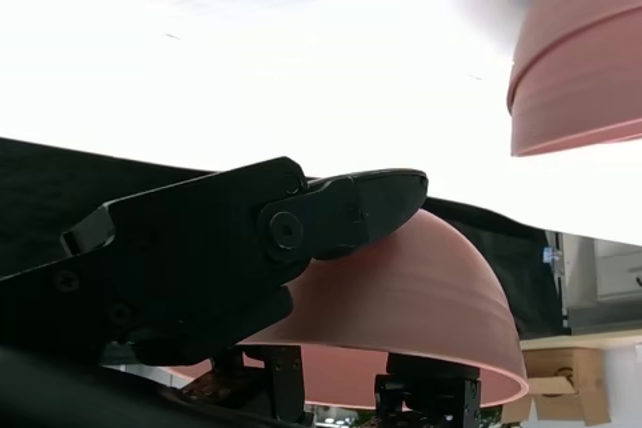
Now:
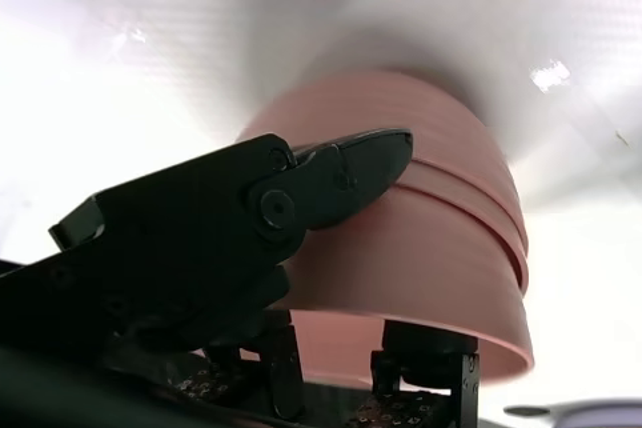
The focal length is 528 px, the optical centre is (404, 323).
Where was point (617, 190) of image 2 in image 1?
out of view
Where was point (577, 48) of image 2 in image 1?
out of view
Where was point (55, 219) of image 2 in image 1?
[288, 126]
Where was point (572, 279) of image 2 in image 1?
out of view
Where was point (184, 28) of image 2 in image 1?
out of view
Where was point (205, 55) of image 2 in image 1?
out of view
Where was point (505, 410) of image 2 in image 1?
out of view
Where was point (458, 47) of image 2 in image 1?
out of view
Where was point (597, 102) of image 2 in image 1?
out of view
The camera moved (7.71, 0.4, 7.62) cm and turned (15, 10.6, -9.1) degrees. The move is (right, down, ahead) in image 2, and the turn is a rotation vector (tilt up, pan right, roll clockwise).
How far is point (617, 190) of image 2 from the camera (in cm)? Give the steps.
Same point in image 1: out of view, so can't triangulate
Depth ≈ 26.3 cm
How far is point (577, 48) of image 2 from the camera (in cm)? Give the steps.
Same point in image 1: out of view, so can't triangulate
Depth ≈ 18.6 cm
